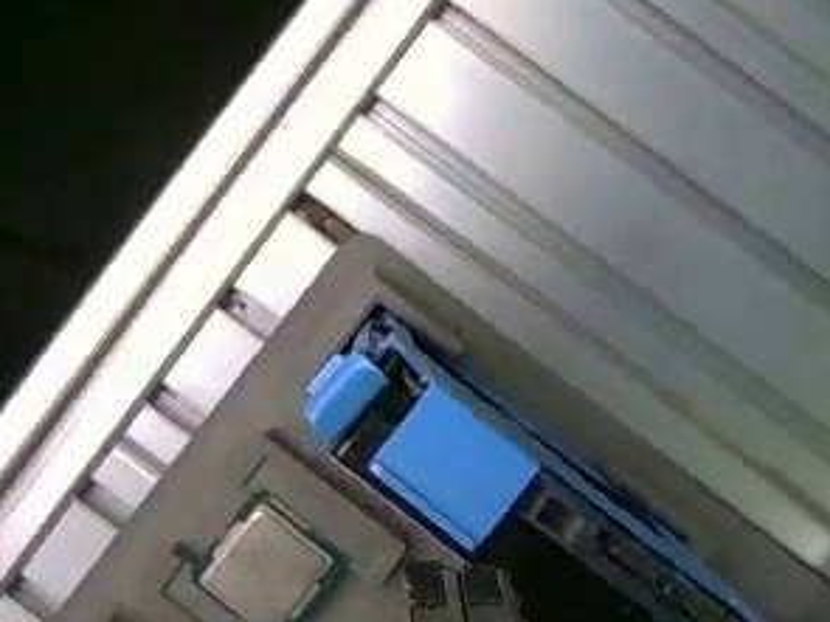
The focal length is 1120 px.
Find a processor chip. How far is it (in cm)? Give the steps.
Location: (265, 569)
Endpoints: (226, 535), (311, 604)
Apparent span = √((311 - 226)² + (604 - 535)²) = 109 px
Actual span ≈ 3.4 cm
Distance from the camera = focal length · actual span / apparent span = 1120 · 3.4 / 109 = 34.9 cm
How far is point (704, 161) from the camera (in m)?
0.370
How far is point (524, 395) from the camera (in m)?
0.359
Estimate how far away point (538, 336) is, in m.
0.368
